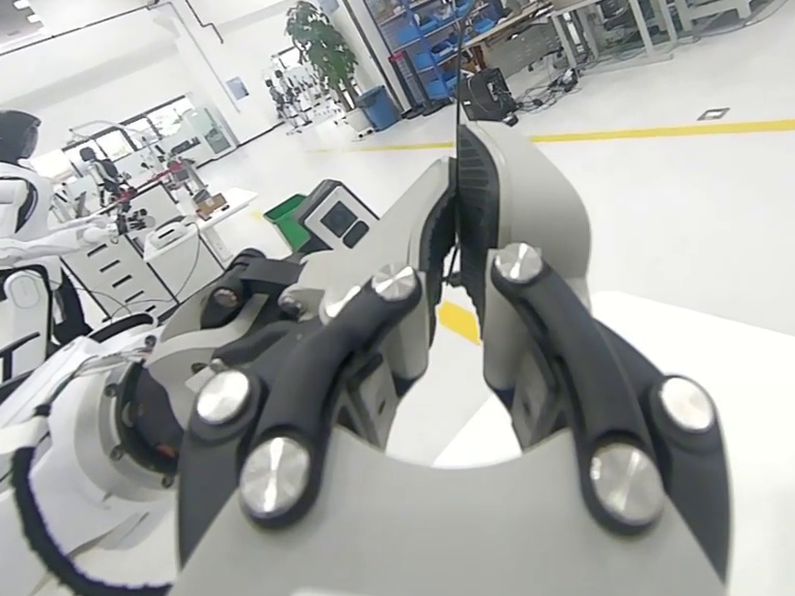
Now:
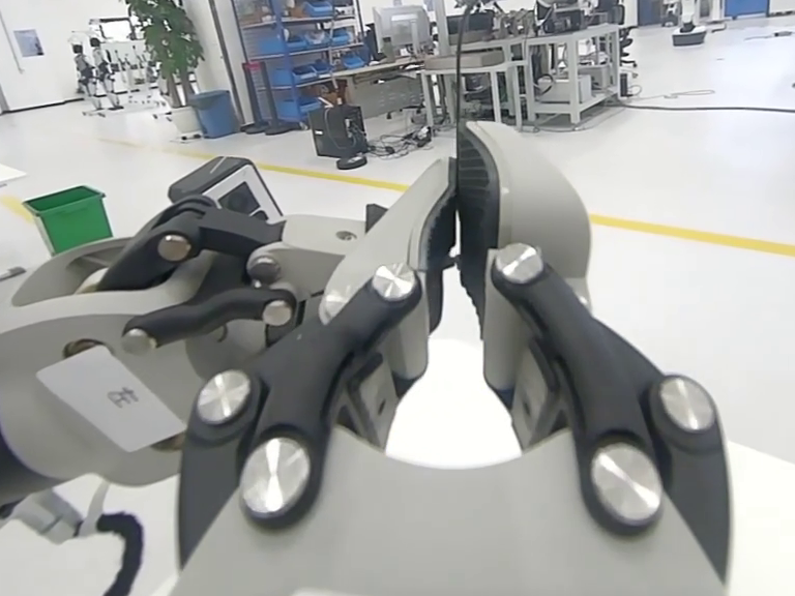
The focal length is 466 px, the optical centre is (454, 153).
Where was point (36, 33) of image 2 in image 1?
[240, 79]
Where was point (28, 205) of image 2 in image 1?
[266, 216]
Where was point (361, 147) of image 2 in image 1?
[509, 106]
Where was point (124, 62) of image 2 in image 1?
[303, 83]
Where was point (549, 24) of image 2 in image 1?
out of view
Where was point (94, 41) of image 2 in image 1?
[278, 73]
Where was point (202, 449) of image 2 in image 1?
on the gripper
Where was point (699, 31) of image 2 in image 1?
out of view
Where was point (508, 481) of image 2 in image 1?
on the gripper
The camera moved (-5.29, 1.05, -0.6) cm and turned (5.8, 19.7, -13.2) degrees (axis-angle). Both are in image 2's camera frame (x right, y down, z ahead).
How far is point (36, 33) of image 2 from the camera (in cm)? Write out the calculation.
In image 1: (240, 79)
Lens distortion: small
Corrected for the turn = (240, 79) rotated by (-5.8, -19.7, 13.2) degrees = (33, 35)
Disparity in x = 33 − 36 = -3 px, too small to triangulate
Estimated depth ≈ 658.8 cm
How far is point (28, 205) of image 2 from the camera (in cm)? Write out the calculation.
In image 1: (266, 216)
Lens distortion: small
Corrected for the turn = (266, 216) rotated by (-5.8, -19.7, 13.2) degrees = (15, 208)
Disparity in x = 15 − 28 = -13 px
Pixels from centre = 15 − 454 = -439 px
Depth = (focal length × move right − pixels from centre × move ahead) / disparity = (466 × (-5.29) − (-439) × (-0.6)) / (-13) = (-2465.14 − 263.4) / (-13) = -2728.54 / (-13) = 209.9 cm
